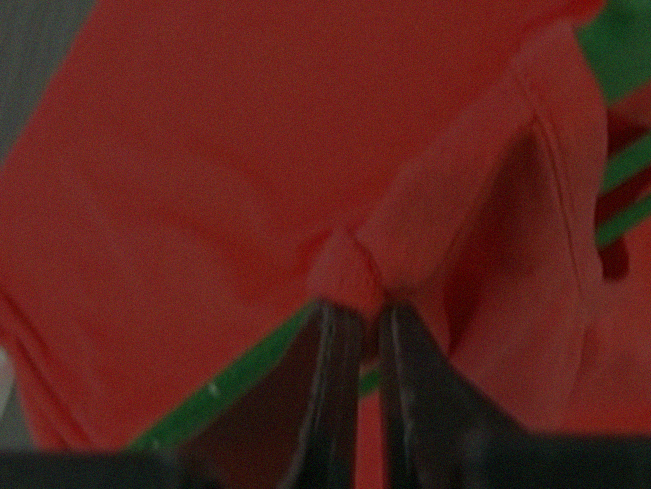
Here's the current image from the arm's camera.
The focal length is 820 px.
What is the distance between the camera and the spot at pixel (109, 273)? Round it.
Approx. 54 centimetres.
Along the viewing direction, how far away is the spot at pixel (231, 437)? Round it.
Approx. 8 centimetres.
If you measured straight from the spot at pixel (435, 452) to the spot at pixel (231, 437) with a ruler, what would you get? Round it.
Approx. 2 centimetres.
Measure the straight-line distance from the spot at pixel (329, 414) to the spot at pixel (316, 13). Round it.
Approx. 43 centimetres.
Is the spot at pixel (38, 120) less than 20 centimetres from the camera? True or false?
False.
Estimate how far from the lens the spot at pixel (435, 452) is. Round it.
Approx. 8 centimetres.
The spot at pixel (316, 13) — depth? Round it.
Approx. 49 centimetres.
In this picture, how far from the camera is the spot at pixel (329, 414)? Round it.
Approx. 9 centimetres.
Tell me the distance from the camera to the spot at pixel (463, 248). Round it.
Approx. 15 centimetres.
